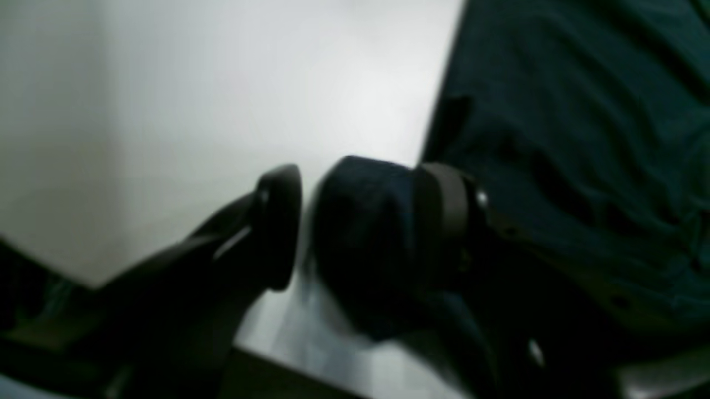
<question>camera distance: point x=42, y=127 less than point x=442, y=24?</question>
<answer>yep</answer>
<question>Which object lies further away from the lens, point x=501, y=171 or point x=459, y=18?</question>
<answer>point x=459, y=18</answer>
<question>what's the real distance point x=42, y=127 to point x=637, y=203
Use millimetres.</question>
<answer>304 mm</answer>
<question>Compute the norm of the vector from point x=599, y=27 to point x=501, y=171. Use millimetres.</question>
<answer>139 mm</answer>
